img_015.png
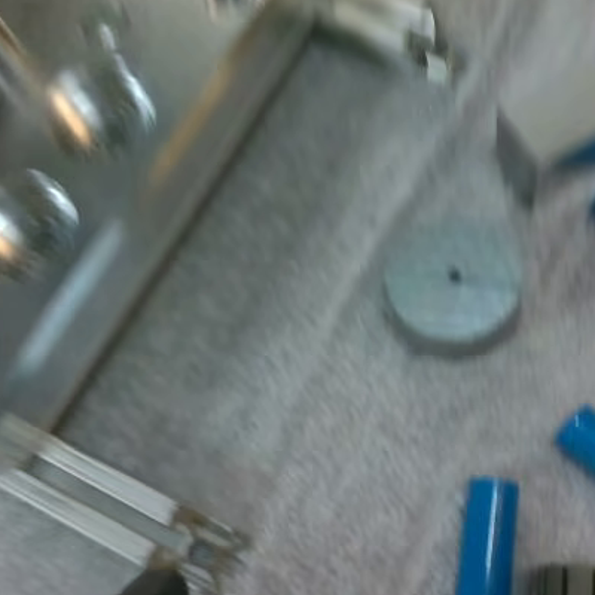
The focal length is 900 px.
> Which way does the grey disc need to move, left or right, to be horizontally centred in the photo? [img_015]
left
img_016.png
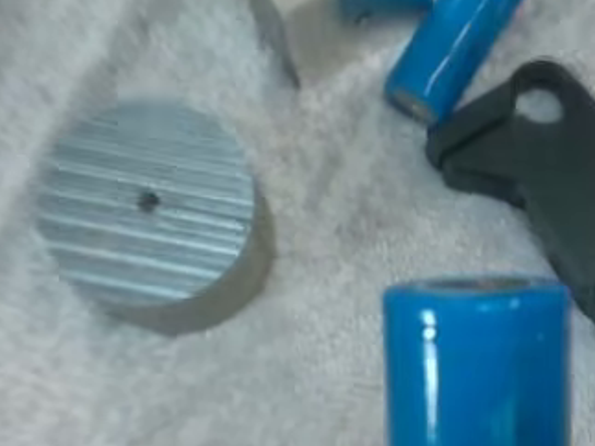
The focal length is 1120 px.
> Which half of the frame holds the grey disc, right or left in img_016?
left
